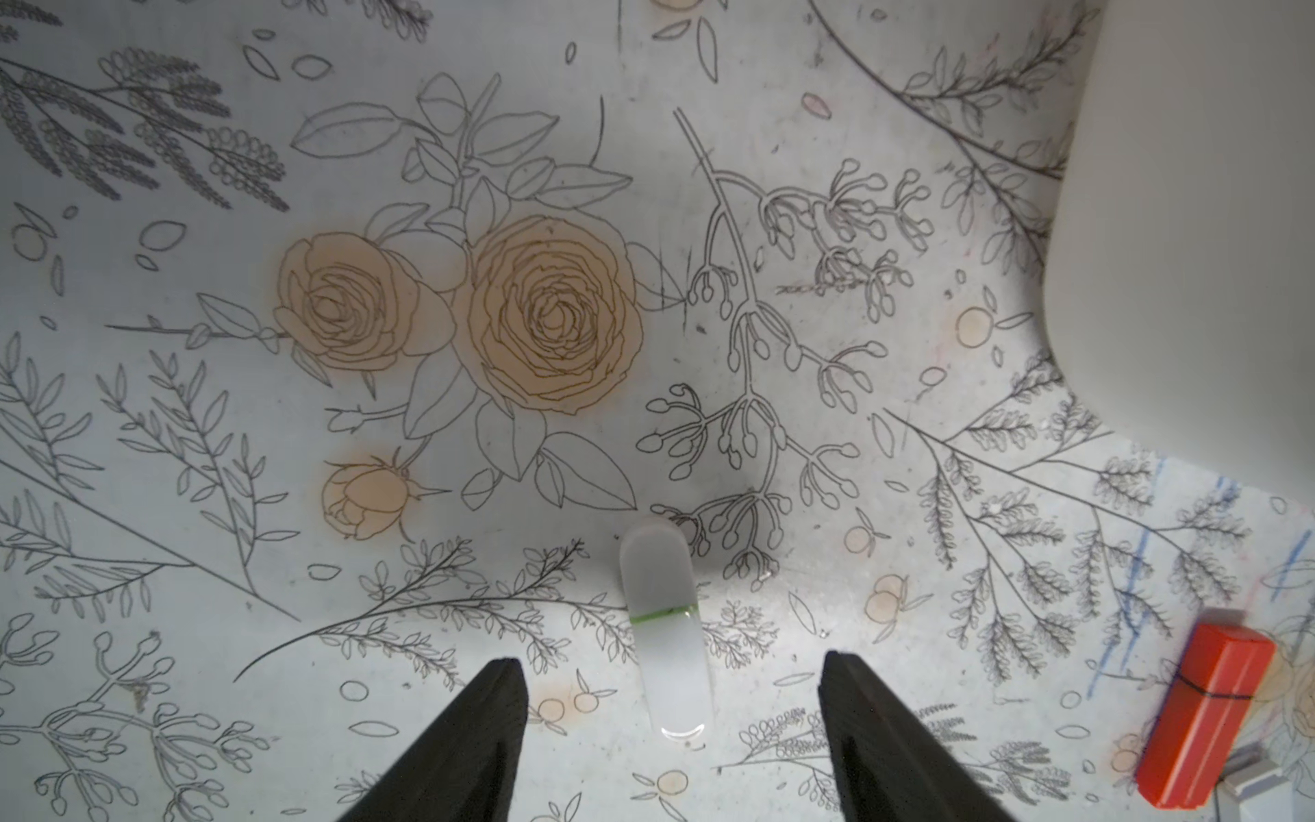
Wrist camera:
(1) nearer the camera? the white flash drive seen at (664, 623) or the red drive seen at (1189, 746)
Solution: white flash drive
